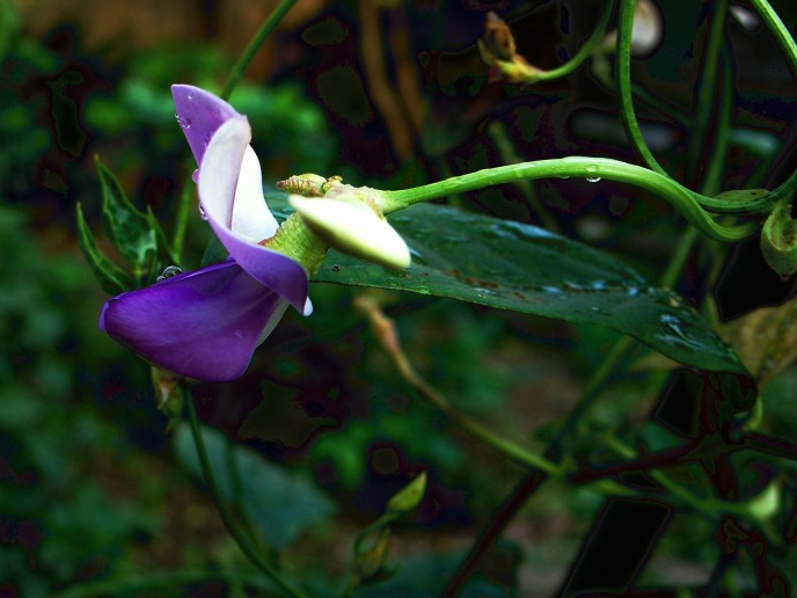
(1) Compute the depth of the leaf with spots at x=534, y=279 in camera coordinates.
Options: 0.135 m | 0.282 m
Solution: 0.282 m
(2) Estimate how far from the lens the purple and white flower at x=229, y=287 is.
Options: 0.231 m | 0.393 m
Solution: 0.231 m
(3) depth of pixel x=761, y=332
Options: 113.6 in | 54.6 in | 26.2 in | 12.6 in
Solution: 12.6 in
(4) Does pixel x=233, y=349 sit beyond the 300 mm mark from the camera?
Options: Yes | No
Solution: No
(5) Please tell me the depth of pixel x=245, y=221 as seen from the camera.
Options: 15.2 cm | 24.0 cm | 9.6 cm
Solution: 24.0 cm
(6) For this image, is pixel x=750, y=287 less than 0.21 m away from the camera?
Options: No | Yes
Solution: No
